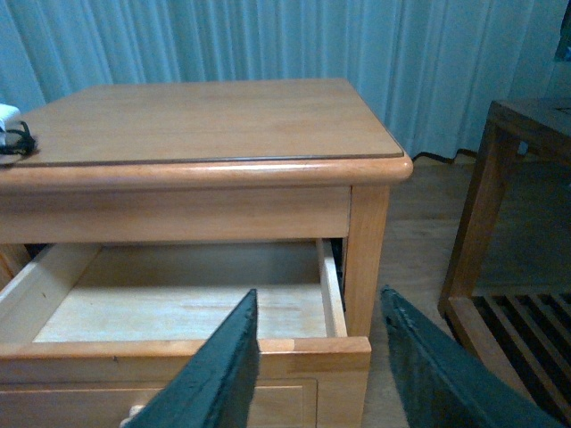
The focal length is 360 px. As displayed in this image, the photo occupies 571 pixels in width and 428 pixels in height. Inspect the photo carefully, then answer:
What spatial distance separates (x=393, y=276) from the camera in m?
1.03

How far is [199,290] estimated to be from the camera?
45.5cm

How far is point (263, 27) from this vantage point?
4.525ft

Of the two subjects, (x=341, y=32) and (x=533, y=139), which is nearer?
(x=533, y=139)

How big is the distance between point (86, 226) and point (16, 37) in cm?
122.3

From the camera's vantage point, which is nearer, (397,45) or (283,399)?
(283,399)

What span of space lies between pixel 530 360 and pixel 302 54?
51.33 inches

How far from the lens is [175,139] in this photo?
0.39 m

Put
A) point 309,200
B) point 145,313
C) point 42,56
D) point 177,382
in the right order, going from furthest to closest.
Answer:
point 42,56
point 145,313
point 309,200
point 177,382

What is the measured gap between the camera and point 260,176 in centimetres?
32.9

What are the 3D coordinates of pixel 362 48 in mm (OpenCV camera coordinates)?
(328, -727, 1511)

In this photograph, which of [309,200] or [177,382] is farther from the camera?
[309,200]

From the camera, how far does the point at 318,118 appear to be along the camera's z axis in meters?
0.45

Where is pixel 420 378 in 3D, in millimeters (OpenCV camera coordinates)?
(30, 36, 79)

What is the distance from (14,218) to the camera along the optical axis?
365 mm

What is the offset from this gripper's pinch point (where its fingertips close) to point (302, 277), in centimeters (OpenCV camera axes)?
(1.5, 5.6, 36.9)

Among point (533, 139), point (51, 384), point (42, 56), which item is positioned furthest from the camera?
point (42, 56)

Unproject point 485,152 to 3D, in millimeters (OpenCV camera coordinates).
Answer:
(374, -122, 659)

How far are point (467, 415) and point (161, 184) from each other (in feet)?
1.03

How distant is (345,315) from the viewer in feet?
1.44

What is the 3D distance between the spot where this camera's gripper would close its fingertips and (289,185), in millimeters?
251

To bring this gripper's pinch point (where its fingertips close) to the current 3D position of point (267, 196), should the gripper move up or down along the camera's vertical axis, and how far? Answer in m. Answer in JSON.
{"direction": "up", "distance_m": 0.044}

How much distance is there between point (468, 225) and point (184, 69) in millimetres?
1161

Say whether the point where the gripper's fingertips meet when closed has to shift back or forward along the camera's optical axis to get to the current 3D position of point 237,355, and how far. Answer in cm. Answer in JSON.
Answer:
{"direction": "back", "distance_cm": 2.6}

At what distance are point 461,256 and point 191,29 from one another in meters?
1.20

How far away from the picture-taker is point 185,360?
10.06 inches

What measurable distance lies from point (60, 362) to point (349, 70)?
5.101 ft
